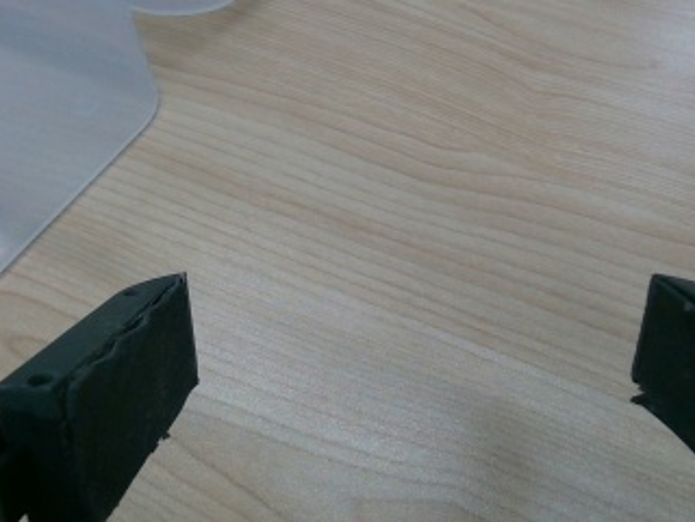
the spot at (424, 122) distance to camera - 188 mm
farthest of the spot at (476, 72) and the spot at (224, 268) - the spot at (476, 72)
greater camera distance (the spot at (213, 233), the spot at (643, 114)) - the spot at (643, 114)
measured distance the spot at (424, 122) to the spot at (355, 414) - 117 mm
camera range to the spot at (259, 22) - 220 mm
